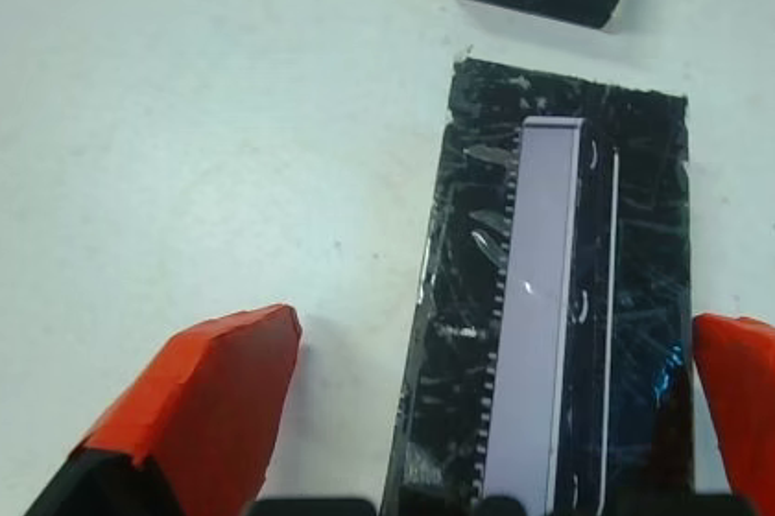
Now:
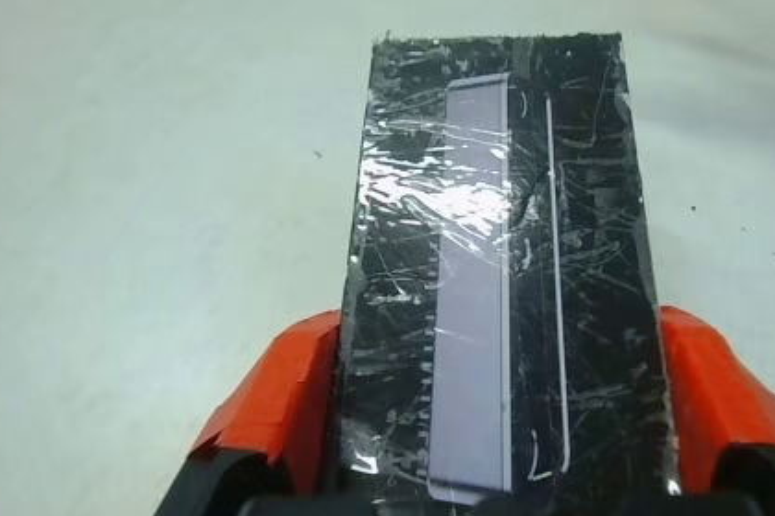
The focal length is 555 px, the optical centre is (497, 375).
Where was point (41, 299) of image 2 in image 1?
out of view
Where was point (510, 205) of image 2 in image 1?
moved
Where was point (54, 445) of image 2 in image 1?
out of view
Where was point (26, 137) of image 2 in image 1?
out of view
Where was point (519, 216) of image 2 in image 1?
moved
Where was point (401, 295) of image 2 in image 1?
moved
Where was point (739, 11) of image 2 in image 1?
out of view
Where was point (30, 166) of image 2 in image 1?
out of view
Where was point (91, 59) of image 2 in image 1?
out of view
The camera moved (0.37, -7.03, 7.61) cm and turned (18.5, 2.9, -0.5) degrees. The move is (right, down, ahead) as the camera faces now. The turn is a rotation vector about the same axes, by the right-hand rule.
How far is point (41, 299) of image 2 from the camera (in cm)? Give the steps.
Match in image 1: out of view, so can't triangulate
Estimated depth ~ 11.8 cm
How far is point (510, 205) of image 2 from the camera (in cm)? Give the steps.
Match in image 1: it moved, so can't triangulate
Estimated depth ~ 11.7 cm
